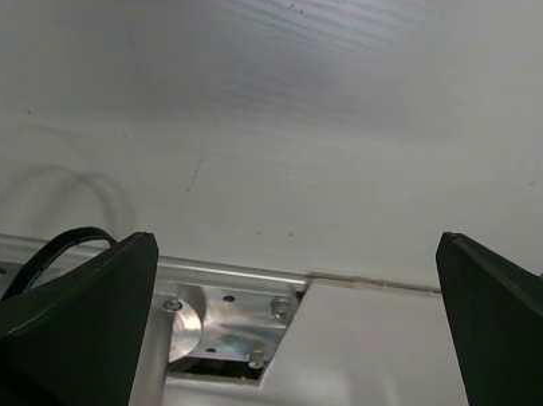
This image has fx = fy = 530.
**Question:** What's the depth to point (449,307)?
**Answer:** I'd say 5.5 inches.

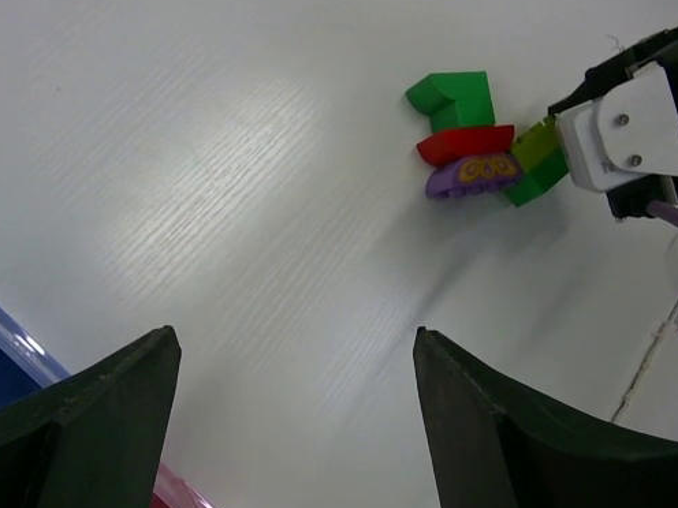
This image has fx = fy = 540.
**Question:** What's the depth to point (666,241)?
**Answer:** I'd say 19.3 inches.

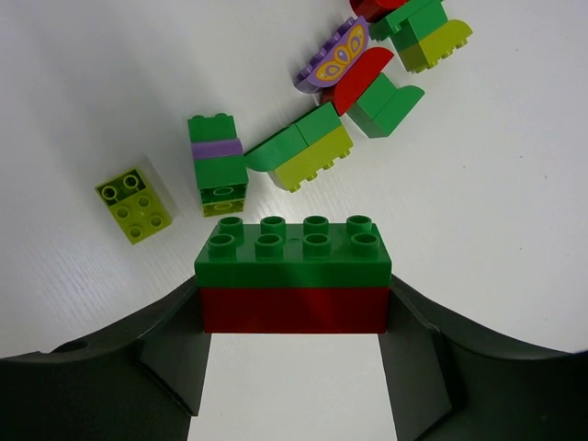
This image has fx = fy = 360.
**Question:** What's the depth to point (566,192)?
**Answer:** I'd say 15.2 inches.

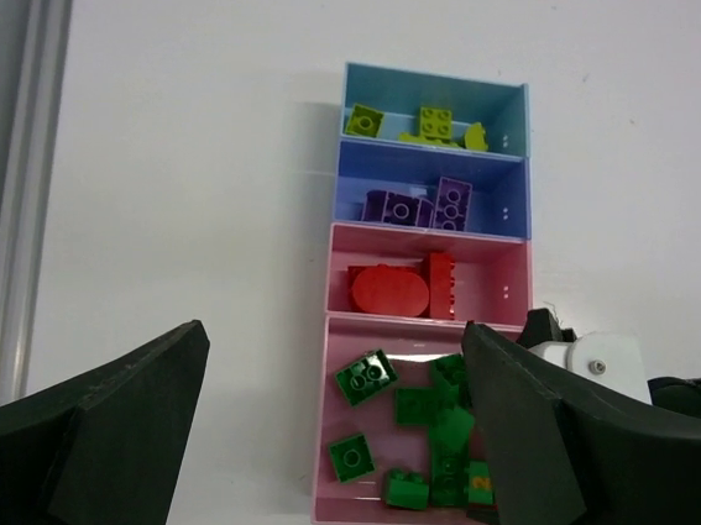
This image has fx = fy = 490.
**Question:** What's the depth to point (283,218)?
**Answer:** I'd say 18.0 inches.

